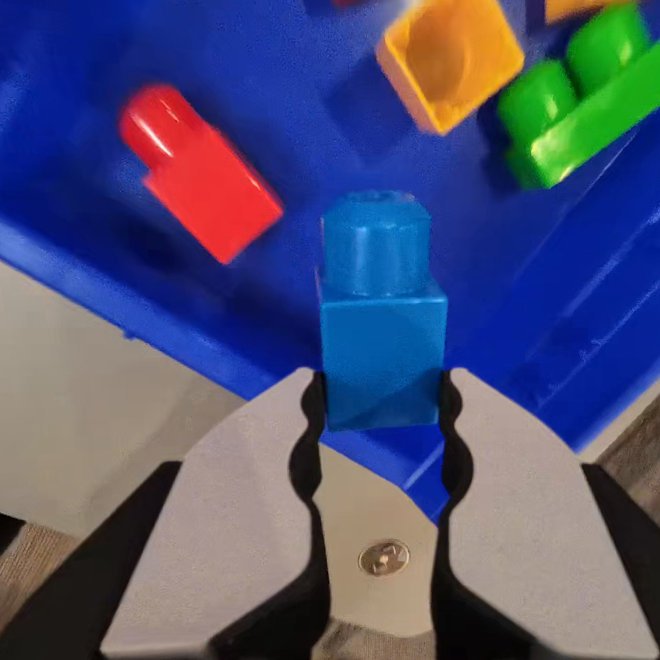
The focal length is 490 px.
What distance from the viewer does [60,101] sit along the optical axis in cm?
19.5

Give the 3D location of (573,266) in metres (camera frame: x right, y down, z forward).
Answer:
(0.108, -0.025, 0.210)

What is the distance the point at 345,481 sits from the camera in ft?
0.915

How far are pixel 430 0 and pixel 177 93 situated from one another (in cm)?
9.2

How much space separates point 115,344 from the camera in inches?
9.71

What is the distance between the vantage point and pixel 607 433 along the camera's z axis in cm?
27.5

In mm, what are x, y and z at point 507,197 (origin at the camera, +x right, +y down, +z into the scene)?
(84, -58, 231)

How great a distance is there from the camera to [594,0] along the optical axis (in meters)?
0.185

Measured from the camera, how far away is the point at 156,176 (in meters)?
0.192

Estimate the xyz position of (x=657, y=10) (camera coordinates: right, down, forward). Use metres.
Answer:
(0.136, -0.127, 0.211)

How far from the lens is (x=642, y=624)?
55mm

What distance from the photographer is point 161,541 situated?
7.5 cm

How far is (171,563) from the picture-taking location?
0.071 m
